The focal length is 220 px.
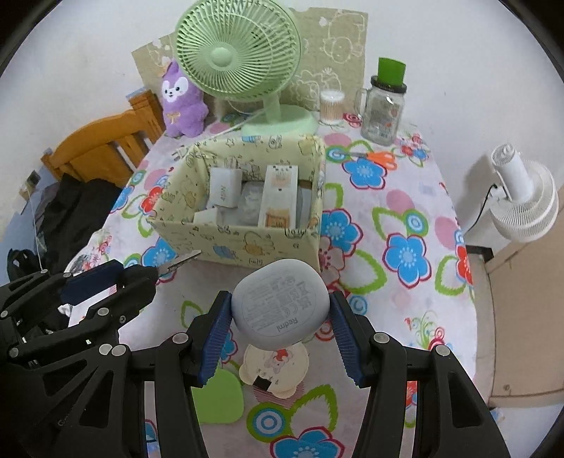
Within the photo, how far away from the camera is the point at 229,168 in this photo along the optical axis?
32.0 cm

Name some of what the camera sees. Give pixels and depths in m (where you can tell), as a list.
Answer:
- round cartoon coaster (275, 370): 0.214 m
- pale yellow cartoon-print box (247, 243): 0.214 m
- grey earbud case (280, 303): 0.106 m
- green coaster (219, 398): 0.201 m
- white fan (522, 197)

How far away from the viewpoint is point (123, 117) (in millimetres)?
470

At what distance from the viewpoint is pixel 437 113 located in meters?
0.396

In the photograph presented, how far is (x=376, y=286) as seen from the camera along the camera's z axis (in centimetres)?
25.7

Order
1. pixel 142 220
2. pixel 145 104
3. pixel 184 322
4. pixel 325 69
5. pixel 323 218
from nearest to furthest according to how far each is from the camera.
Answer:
pixel 184 322
pixel 323 218
pixel 142 220
pixel 325 69
pixel 145 104

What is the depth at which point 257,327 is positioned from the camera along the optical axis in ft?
0.337

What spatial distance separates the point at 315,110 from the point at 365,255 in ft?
1.386

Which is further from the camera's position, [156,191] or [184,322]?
[156,191]

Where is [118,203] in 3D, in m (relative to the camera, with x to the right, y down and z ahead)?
(-0.374, -0.086, 0.396)

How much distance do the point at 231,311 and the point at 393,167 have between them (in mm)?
392

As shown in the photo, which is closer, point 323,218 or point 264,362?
point 264,362

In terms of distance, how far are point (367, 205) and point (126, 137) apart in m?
0.775

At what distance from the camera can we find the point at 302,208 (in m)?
0.321

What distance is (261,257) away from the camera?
0.240 metres

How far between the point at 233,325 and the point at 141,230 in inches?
9.91

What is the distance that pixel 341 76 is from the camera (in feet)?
1.285

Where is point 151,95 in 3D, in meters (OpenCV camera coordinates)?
(-0.367, -0.415, 0.431)
